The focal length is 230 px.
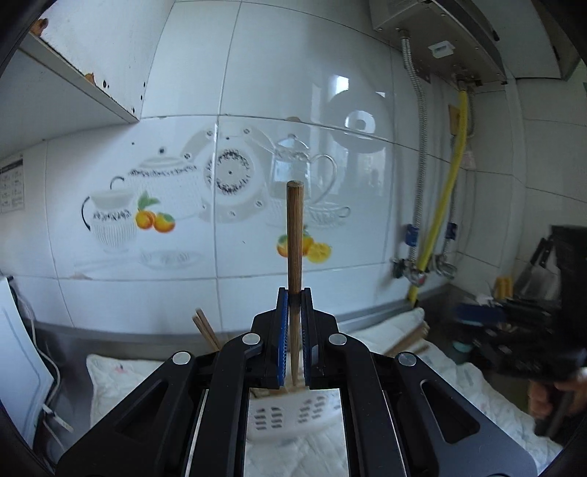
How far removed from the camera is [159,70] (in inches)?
8.90

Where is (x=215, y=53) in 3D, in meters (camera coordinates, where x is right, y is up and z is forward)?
(-0.126, 0.286, 0.249)

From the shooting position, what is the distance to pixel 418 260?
0.497 meters

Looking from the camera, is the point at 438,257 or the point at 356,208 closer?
the point at 356,208

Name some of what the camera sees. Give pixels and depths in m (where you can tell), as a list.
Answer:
- wooden chopstick (294, 235)
- white slotted utensil holder (294, 415): 0.238 m

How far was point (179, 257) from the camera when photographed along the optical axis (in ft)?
1.028

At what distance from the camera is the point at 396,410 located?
0.173ft

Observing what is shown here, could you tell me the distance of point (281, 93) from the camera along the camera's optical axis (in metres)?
0.304

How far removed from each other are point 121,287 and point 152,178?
0.613 feet

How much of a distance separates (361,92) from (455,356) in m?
0.657

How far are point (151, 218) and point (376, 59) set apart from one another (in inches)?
20.34

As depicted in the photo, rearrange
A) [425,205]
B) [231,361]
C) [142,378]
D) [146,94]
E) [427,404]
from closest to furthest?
[427,404]
[231,361]
[146,94]
[142,378]
[425,205]

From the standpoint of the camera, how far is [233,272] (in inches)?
13.78

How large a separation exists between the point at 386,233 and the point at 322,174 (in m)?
0.189

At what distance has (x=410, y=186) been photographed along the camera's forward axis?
17.23 inches

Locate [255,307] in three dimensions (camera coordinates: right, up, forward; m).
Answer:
(-0.070, -0.122, 0.379)

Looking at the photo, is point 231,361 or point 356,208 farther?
point 356,208

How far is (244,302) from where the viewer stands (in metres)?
0.369
